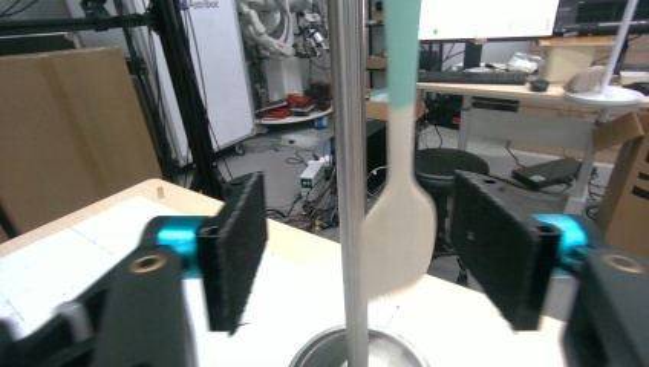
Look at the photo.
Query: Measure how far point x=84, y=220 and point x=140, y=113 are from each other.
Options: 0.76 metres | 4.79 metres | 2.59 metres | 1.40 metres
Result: 1.40 metres
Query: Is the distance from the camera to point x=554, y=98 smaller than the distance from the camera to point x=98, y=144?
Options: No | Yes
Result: Yes
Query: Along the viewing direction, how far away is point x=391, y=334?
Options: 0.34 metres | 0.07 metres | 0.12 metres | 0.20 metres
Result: 0.34 metres
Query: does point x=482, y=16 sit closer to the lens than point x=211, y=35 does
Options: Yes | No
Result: Yes
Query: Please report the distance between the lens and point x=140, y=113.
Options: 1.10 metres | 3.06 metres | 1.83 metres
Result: 1.83 metres
